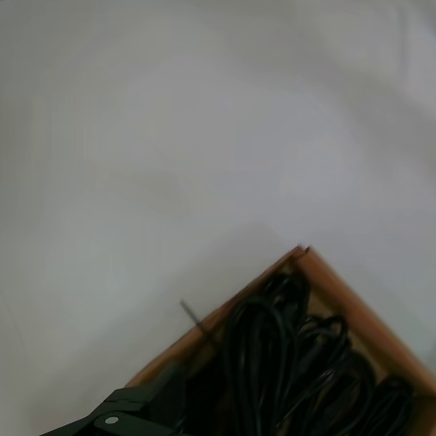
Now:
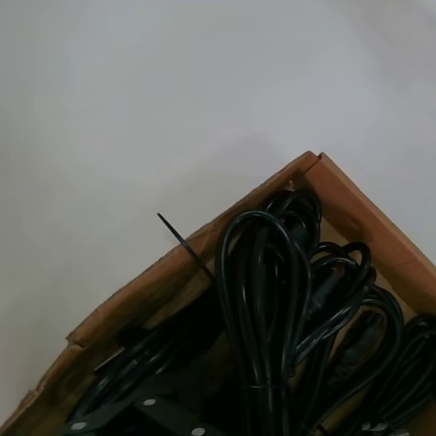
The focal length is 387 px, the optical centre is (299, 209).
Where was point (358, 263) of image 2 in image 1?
[337, 334]
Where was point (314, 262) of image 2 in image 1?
[301, 333]
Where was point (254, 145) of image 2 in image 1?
[257, 231]
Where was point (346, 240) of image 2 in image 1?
[330, 311]
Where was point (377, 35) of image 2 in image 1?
[365, 128]
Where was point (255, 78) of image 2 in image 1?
[260, 173]
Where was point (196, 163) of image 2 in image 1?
[210, 249]
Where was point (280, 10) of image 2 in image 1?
[283, 112]
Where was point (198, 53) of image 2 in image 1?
[214, 155]
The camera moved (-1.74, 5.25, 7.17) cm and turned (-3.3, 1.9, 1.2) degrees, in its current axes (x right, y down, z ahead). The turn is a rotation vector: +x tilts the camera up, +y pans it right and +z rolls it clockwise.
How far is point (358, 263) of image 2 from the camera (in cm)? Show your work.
In image 1: (337, 334)
Lens distortion: small
With the camera's turn undone = (337, 334) rotated by (3.3, -1.9, -1.2) degrees = (326, 309)
Shift in y = 309 - 263 = 46 px
Pixels from centre = 309 - 209 = 100 px
Depth = (focal length × move down - pixels from centre × move ahead) / shift = (387 × 5.25 - 100 × 7.17) / 46 = (2031.75 - 717) / 46 = 1314.75 / 46 = 28.6 cm
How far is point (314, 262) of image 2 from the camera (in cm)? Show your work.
In image 1: (301, 333)
Lens distortion: small
With the camera's turn undone = (301, 333) rotated by (3.3, -1.9, -1.2) degrees = (291, 309)
Shift in y = 309 - 262 = 47 px
Pixels from centre = 309 - 209 = 100 px
Depth = (focal length × move down - pixels from centre × move ahead) / shift = (387 × 5.25 - 100 × 7.17) / 47 = (2031.75 - 717) / 47 = 1314.75 / 47 = 28.0 cm
